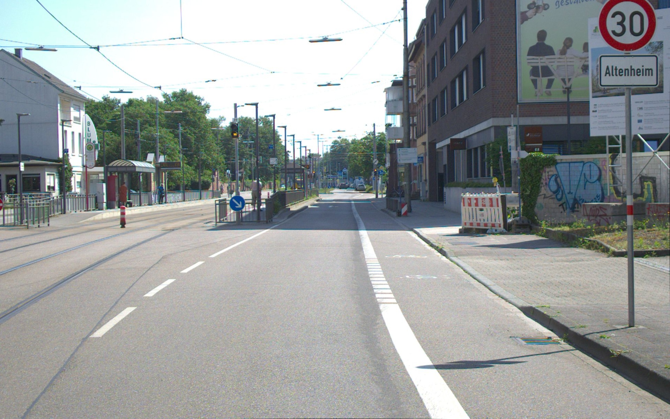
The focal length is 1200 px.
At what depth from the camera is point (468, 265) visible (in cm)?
2308

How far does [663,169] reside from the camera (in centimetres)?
3057

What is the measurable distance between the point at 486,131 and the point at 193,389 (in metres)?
48.5

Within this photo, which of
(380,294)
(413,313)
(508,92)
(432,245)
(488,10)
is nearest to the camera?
(413,313)

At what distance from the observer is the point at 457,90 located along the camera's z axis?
71.3m

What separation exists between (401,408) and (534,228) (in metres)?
24.9

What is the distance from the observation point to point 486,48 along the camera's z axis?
5559cm

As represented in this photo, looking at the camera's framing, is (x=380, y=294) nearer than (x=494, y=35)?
Yes

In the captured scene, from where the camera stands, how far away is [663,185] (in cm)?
3067

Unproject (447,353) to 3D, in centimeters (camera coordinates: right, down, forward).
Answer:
(108, 138, 1122)

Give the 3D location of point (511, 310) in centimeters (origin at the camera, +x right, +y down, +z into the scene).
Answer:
(224, 132, 1502)

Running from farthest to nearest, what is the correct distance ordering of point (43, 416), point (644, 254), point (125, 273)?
1. point (644, 254)
2. point (125, 273)
3. point (43, 416)

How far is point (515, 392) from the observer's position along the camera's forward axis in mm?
9025

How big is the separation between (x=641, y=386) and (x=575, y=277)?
32.5ft

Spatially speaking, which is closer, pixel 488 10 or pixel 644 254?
pixel 644 254

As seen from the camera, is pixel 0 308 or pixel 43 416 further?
pixel 0 308

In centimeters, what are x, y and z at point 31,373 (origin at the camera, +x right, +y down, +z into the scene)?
(-246, 137, 979)

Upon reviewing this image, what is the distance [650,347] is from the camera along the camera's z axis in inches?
428

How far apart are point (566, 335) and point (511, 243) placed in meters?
16.3

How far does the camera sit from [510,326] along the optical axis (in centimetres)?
1328

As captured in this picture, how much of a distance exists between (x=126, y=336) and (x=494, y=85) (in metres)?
43.3

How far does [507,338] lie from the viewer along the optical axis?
12.3 metres

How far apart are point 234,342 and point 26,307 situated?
4.60 metres
